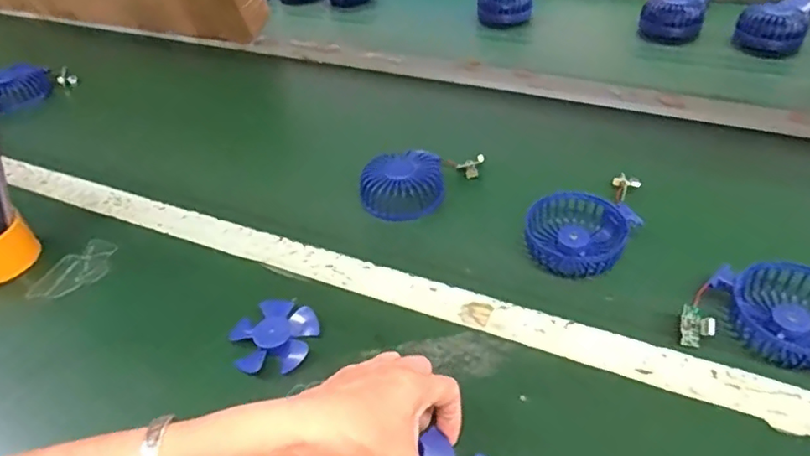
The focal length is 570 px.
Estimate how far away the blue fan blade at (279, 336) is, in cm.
48.1
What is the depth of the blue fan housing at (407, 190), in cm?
59.6
